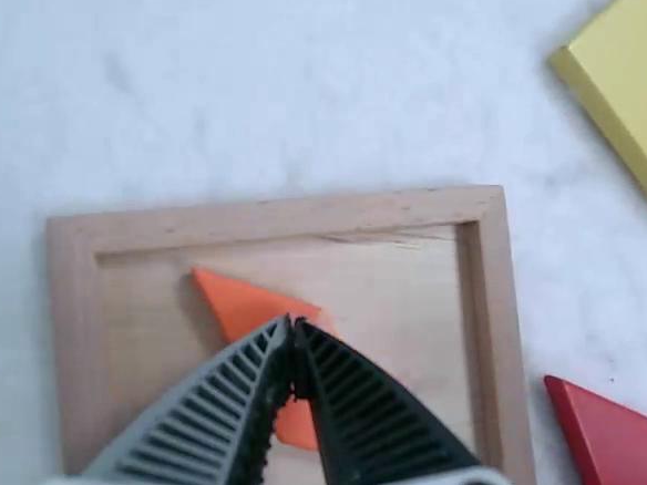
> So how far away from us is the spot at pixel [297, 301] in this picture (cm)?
roughly 13.7 cm
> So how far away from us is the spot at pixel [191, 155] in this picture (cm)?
roughly 13.6 cm
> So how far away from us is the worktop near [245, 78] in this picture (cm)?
roughly 14.1 cm
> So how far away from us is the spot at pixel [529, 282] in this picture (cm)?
roughly 15.7 cm
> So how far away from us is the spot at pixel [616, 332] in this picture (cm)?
roughly 16.2 cm
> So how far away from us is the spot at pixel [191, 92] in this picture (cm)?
roughly 13.7 cm
